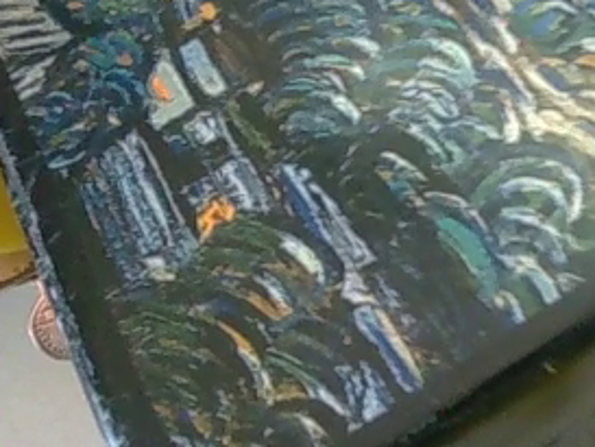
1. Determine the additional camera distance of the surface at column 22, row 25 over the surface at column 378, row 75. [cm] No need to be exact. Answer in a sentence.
My estimate is 2 cm.
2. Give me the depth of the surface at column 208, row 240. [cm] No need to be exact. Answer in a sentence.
It's 8 cm away.
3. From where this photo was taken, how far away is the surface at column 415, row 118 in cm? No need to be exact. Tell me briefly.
About 8 cm from the camera.
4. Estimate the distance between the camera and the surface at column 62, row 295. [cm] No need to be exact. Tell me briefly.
Roughly 8 cm from the viewpoint.
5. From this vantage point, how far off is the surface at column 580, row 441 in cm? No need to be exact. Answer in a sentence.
The camera is 9 cm from the surface at column 580, row 441.
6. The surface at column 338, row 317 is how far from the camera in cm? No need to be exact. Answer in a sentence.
That's 7 cm.
